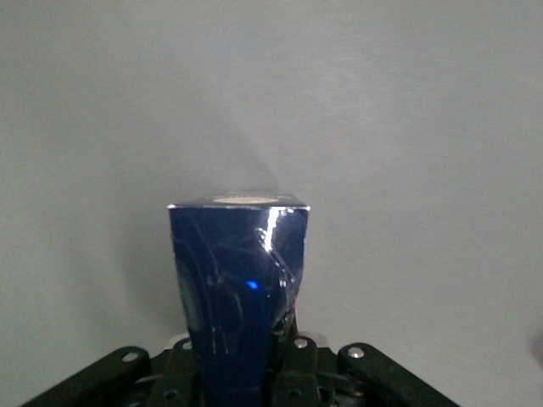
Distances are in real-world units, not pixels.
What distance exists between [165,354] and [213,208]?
0.194ft

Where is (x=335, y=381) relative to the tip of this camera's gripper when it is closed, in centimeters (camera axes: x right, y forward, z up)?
(3.2, -5.9, -0.3)

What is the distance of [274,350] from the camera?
0.326 ft

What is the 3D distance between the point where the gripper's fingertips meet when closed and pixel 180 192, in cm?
11.6

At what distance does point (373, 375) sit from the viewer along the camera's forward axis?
97mm

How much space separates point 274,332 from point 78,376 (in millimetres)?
62

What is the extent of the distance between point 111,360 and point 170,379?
26 millimetres

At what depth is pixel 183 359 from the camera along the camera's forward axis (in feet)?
0.354

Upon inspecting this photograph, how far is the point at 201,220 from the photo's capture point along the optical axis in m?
0.095

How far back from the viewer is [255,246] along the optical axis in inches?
3.75

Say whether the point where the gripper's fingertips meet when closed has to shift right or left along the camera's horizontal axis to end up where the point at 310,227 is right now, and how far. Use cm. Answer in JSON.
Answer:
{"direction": "right", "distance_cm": 3.9}

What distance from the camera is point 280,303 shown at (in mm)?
100

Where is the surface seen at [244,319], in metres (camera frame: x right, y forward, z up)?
(-0.009, 0.096, -0.033)

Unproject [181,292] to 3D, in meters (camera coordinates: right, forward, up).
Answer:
(-0.028, 0.100, -0.026)

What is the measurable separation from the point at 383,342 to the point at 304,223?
16.4 centimetres

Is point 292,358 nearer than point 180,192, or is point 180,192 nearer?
point 292,358

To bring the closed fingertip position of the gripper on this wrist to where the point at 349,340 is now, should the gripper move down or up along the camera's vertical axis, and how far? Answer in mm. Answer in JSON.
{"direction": "down", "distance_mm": 45}

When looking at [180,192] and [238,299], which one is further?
[180,192]

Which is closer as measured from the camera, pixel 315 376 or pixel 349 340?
pixel 315 376

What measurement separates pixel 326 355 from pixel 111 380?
0.070 meters

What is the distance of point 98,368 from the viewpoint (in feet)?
0.343

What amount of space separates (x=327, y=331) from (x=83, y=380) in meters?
0.178

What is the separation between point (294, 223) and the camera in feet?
0.371

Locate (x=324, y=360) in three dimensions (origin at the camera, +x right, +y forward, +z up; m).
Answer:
(0.017, 0.112, -0.052)

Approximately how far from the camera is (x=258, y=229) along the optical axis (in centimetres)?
9.5
